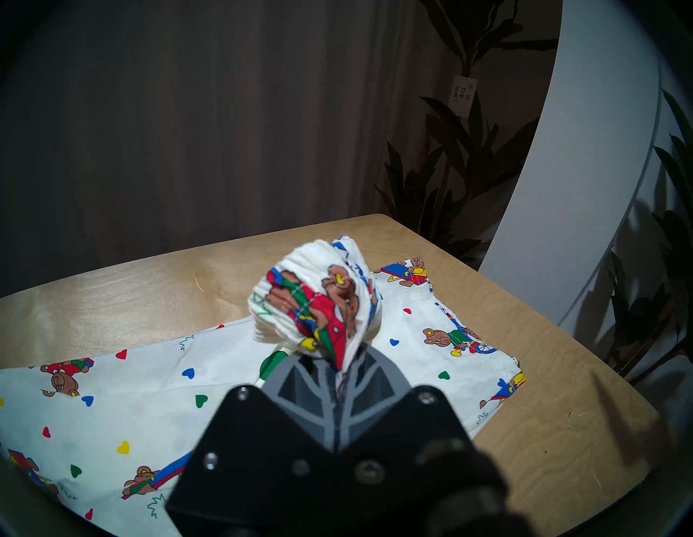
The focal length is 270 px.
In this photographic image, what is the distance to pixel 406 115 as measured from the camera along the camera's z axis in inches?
41.03

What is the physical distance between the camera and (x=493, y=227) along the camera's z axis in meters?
1.031

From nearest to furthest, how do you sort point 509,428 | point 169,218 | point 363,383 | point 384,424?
point 384,424 < point 363,383 < point 509,428 < point 169,218

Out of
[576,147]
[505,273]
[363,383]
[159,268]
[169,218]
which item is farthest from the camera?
[169,218]

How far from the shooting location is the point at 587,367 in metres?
0.242

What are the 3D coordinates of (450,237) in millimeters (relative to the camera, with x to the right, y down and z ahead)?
(449, -122, 1070)

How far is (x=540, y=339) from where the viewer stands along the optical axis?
10.78 inches

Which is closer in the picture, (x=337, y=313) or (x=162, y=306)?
(x=337, y=313)

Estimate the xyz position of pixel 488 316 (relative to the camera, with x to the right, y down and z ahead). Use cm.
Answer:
(17.3, 5.8, 30.0)

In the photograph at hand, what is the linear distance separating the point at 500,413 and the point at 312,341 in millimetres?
196

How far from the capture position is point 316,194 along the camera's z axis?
1002 mm

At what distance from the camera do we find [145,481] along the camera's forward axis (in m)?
0.124

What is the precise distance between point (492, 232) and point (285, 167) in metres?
0.850

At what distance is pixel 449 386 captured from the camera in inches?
8.35

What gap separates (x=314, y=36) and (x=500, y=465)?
39.65 inches

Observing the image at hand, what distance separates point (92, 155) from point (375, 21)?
0.944 metres

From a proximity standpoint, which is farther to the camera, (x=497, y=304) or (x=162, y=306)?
(x=497, y=304)

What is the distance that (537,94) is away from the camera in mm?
680

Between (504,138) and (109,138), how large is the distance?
1.174 meters

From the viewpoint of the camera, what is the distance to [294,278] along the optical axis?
10.5 centimetres

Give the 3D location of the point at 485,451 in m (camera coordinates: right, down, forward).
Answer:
(0.106, 0.136, 0.171)

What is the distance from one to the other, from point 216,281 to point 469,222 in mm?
1005

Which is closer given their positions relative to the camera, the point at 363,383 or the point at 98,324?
the point at 363,383
